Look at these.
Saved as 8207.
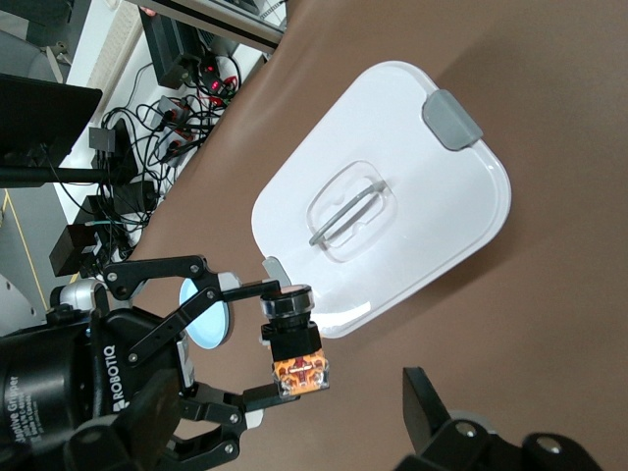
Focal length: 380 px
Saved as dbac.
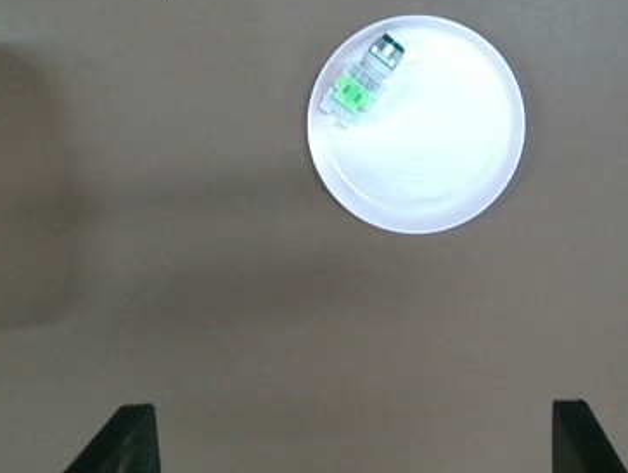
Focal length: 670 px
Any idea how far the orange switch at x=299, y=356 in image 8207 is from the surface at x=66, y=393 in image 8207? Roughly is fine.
13cm
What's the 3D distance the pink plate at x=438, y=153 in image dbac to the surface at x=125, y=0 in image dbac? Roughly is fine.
30cm
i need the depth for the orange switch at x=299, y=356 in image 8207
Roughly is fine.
24cm
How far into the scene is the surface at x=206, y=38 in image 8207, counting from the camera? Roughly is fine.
81cm
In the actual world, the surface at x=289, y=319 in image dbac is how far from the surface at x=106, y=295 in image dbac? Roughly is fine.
17cm
